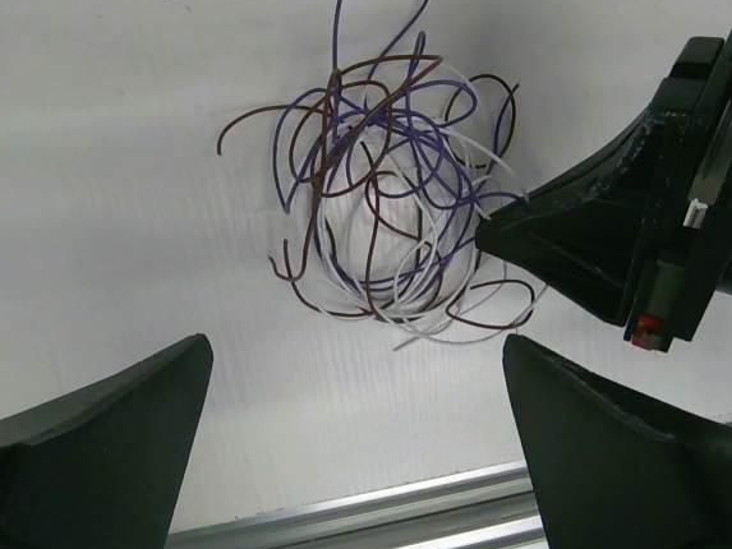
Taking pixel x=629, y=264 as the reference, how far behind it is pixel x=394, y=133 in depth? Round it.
Depth difference is 6 centimeters.
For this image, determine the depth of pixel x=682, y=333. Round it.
19 centimeters, roughly.
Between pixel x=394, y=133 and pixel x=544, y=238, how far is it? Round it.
approx 9 centimeters
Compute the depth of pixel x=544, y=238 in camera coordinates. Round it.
It's about 22 centimeters away.
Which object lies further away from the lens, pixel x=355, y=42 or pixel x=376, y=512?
It would be pixel x=376, y=512.
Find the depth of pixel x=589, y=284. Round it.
Close to 22 centimeters.
